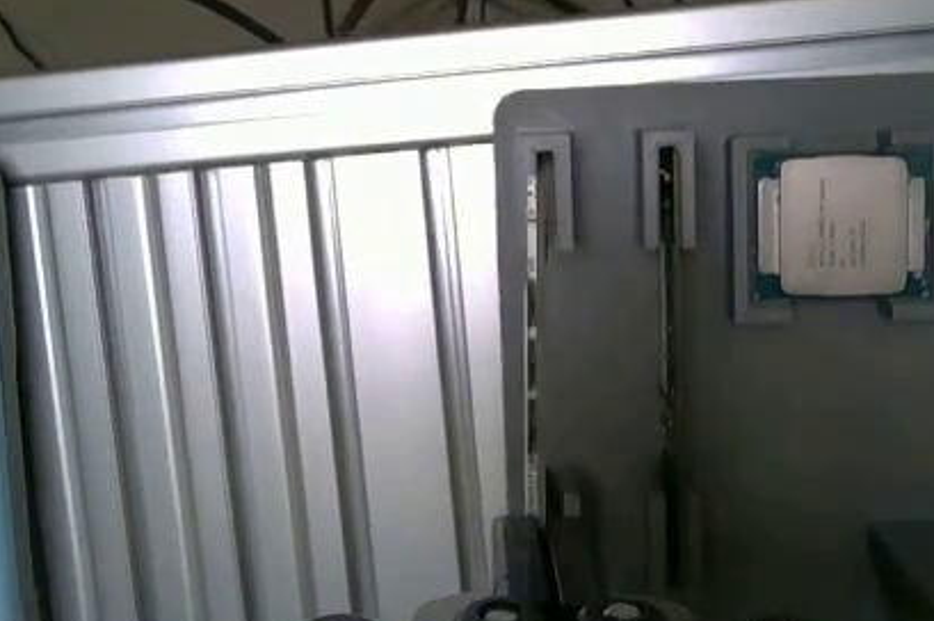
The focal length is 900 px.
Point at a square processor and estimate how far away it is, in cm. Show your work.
Pixel: (841, 220)
Opposite edges: (758, 225), (929, 222)
Size in the image = √((929 - 758)² + (225 - 222)²) = 171 px
Real size ≈ 5.1 cm
Distance from the camera = focal length · real size / size in the image = 900 · 5.1 / 171 = 26.8 cm
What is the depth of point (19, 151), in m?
0.310
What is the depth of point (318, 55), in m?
0.300
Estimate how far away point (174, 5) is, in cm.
118.6
